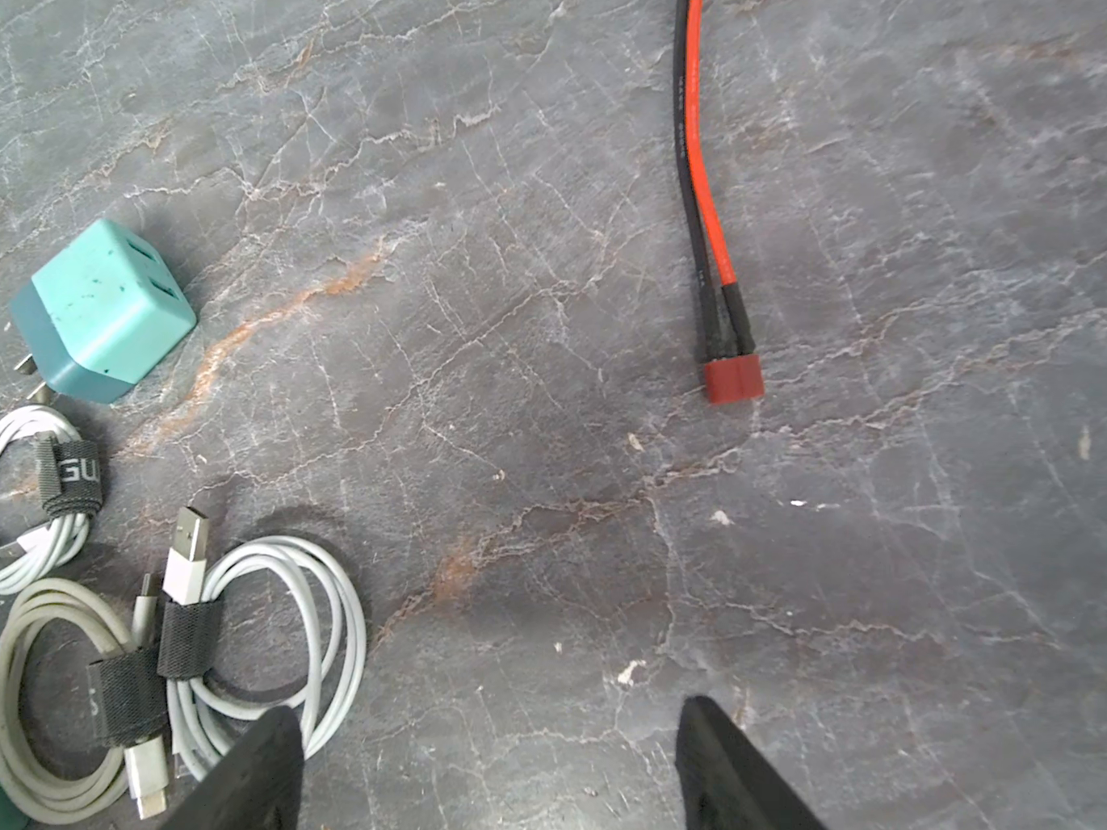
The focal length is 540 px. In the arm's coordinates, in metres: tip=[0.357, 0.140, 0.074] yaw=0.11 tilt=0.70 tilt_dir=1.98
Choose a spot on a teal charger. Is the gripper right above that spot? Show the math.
Teal charger: pixel (104, 315)
Going straight down, the gripper lands at: (537, 675)
Error right in the picture ≈ -0.135 m
Error up in the picture ≈ 0.102 m
Picture right, in the arm's axes = (cos(yaw), sin(yaw)) = (cos(0.11), sin(0.11)) = (0.994, 0.110)
Picture up, in the arm's axes = (-sin(yaw), cos(yaw)) = (-0.110, 0.994)
Move = error right · picture right + error up · picture up = -0.135 · (0.994, 0.110) + 0.102 · (-0.110, 0.994) = (-0.145, 0.087) m
Goal = tip + move = (0.357, 0.140) + (-0.145, 0.087) = (0.212, 0.227) m
Length of the move = √((-0.145)² + 0.087²) = 0.169 m
Lined up (within 0.02 m)? 0.169 ≥ 0.02, so no
